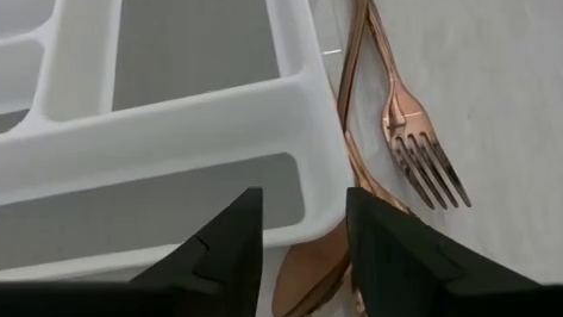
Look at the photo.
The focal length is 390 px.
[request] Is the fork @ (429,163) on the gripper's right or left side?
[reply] right
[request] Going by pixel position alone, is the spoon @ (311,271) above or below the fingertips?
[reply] below
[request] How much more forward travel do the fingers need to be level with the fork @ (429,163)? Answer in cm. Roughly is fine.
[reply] 6 cm
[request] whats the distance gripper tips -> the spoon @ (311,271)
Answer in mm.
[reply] 38 mm
